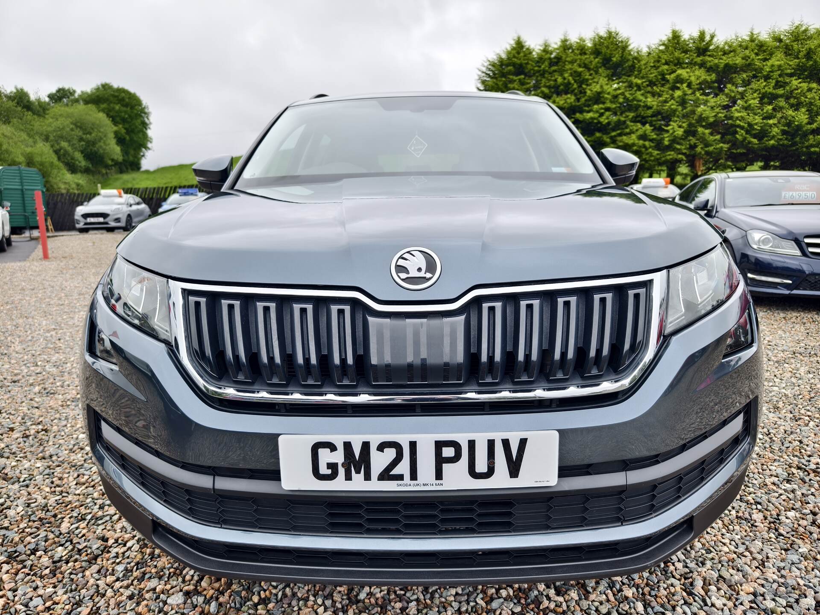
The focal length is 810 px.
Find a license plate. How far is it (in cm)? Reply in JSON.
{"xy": [419, 461], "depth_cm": 171.4}
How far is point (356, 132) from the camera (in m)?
3.004
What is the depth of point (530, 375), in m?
1.738
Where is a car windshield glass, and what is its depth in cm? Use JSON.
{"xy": [417, 150], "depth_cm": 285.7}
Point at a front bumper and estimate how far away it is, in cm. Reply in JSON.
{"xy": [411, 561], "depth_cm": 178.1}
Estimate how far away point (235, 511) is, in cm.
181.1
